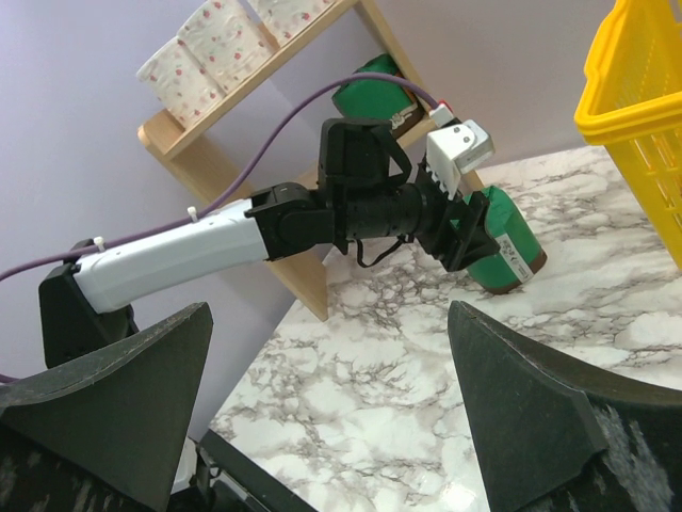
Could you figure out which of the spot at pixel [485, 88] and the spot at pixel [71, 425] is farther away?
As for the spot at pixel [485, 88] and the spot at pixel [71, 425], the farther away is the spot at pixel [485, 88].
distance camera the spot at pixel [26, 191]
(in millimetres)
The estimated depth of the spot at pixel [26, 191] from the camera is 692mm.
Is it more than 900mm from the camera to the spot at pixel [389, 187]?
No
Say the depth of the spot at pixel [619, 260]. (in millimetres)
The estimated depth of the spot at pixel [619, 260] from the camera is 526mm.
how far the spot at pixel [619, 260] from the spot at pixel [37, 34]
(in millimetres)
The direct distance between the spot at pixel [619, 260] and the spot at pixel [37, 34] works out to 973mm.
